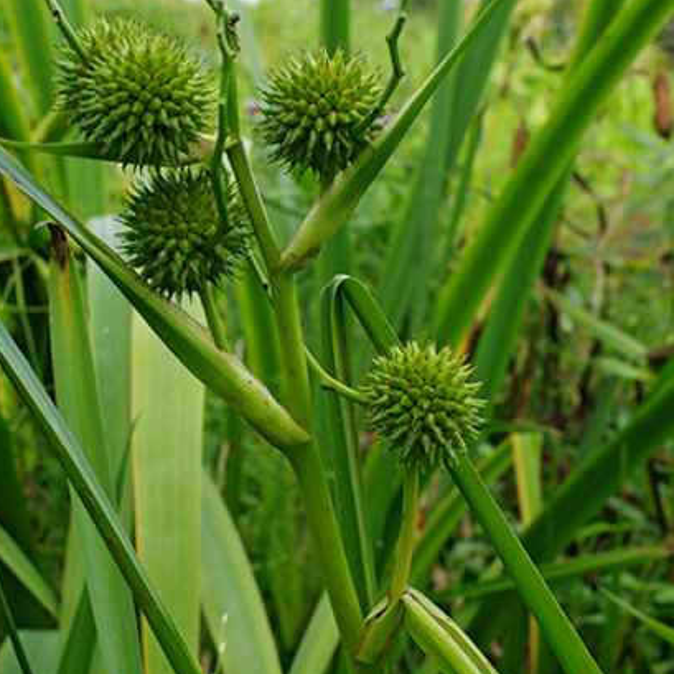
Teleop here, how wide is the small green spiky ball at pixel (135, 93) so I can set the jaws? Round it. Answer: 0.02 metres
